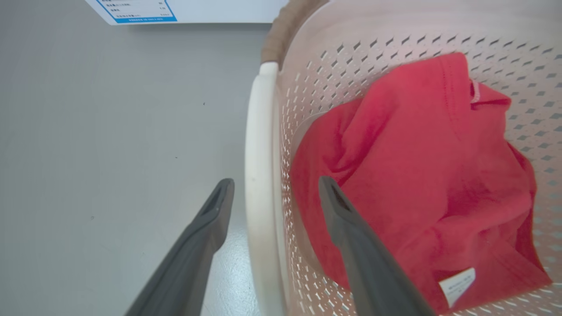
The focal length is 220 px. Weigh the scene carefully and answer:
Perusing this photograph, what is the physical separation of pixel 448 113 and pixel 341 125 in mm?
80

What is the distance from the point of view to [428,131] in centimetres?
15.5

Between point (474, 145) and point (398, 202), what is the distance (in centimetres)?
8.0

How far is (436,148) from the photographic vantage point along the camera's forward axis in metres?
0.152

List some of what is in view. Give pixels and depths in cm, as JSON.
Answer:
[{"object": "laundry basket", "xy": [395, 40], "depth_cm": 14.8}]

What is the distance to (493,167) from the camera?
162 mm

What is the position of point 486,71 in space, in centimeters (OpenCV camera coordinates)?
(17.1, -6.5, 16.9)

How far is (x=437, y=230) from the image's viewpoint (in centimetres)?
13.9

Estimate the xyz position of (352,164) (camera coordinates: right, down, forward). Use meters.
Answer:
(0.057, 0.011, 0.169)

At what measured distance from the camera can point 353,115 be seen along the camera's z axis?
0.189m

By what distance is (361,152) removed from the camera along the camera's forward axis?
6.56 inches

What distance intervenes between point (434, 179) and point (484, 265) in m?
0.095

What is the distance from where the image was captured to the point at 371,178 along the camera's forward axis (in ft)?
0.497

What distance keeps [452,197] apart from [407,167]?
40 mm

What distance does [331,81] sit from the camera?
17.5cm
